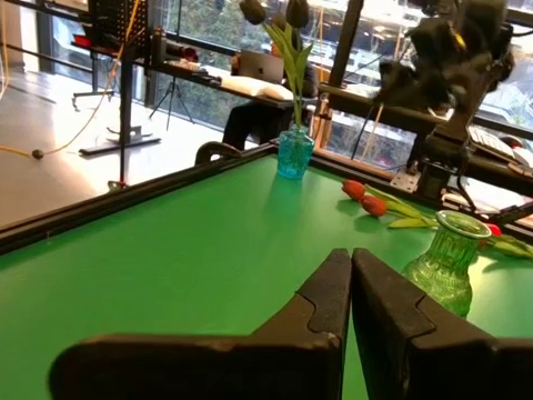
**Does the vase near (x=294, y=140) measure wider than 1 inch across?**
yes

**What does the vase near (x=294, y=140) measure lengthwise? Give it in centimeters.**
10.4 centimeters

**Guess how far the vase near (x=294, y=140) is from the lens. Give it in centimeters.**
71.0 centimeters

